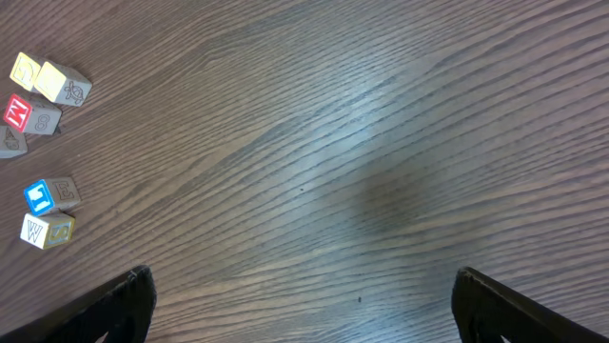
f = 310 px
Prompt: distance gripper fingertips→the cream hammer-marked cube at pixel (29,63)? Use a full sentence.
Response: Distance from the claw tips to the cream hammer-marked cube at pixel (29,63) is estimated at 36.6 centimeters.

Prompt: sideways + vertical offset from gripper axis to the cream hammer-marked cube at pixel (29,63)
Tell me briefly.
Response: Go 27.0 centimeters left and 4.2 centimeters up.

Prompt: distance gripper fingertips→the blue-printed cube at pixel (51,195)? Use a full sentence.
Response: Distance from the claw tips to the blue-printed cube at pixel (51,195) is estimated at 32.7 centimeters.

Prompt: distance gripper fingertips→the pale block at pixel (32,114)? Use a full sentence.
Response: Distance from the claw tips to the pale block at pixel (32,114) is estimated at 35.6 centimeters.

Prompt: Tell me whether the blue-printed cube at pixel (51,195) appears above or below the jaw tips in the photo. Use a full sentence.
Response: The blue-printed cube at pixel (51,195) appears above the jaw tips in the photo.

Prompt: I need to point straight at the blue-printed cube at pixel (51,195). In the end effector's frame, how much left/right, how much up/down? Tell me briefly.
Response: It's 25.2 centimeters left and 7.9 centimeters down.

